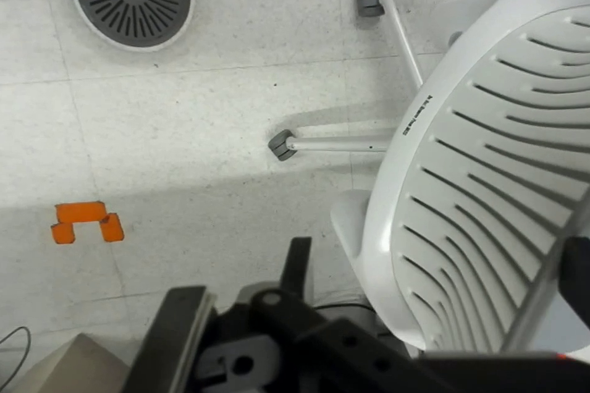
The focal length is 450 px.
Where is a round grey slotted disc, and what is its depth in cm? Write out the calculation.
Location: (136, 9)
Opposite edges: (81, 17), (192, 17)
Size in pixels = 192 - 81 = 111 px
True size ≈ 22.4 cm
Depth = focal length × true size / size in pixels = 450 × 22.4 / 111 = 90.8 cm
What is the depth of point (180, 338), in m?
0.097
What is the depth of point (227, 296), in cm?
120.0
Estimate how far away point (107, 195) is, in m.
1.074
